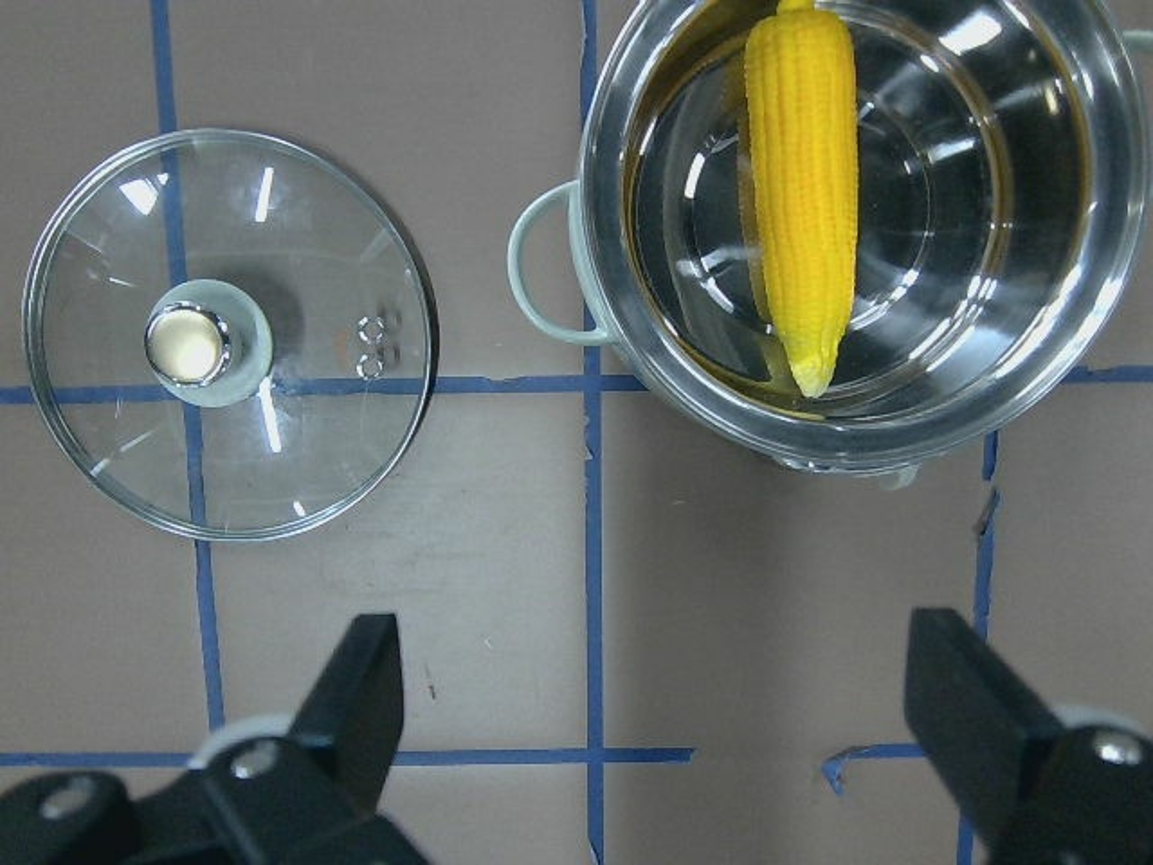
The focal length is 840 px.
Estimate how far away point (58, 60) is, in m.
0.472
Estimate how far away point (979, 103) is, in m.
0.408
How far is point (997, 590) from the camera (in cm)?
51.8
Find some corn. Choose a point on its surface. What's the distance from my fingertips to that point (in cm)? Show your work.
Where the fingertips would meet: pixel (652, 634), depth ≈ 15.9 cm
Corn: pixel (798, 53), depth ≈ 38.7 cm
Ahead = object depth − fingertip depth = 38.7 − 15.9 = 22.8 cm
Right of the fingertips ≈ 8.4 cm
Down from the fingertips ≈ -21.2 cm
Straight-line distance = √(ahead² + right² + down²) = √(22.8² + 8.4² + (-21.2)²) = 32.2 cm
